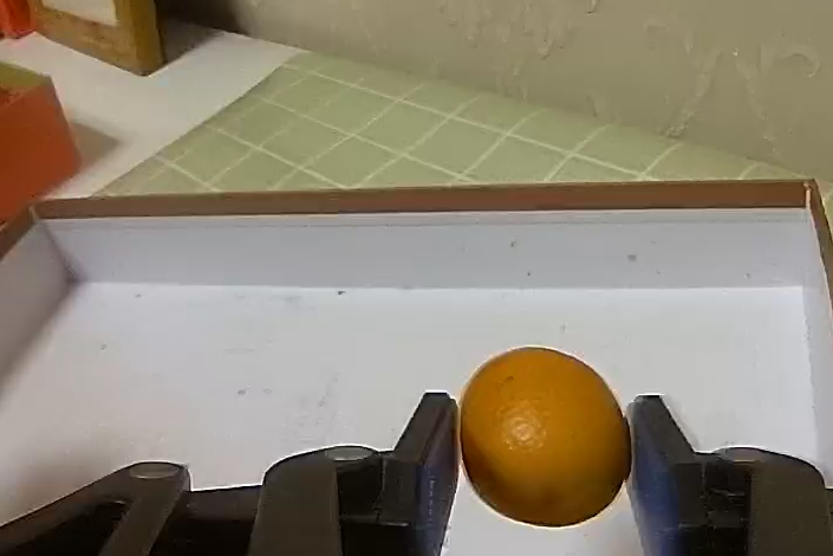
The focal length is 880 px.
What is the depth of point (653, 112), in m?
0.419
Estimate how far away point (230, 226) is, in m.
0.323
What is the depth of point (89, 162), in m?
0.464
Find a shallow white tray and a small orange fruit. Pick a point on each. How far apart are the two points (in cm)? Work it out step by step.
Shallow white tray: at (240, 334), depth ≈ 31.5 cm
Small orange fruit: at (542, 430), depth ≈ 12.2 cm
Gap across the image ≈ 11.6 cm
Depth gap = 31.5 - 12.2 = 19.3 cm
Distance = sqrt(gap across the image^2 + depth gap^2) = sqrt(11.6^2 + 19.3^2) = 22.5 cm
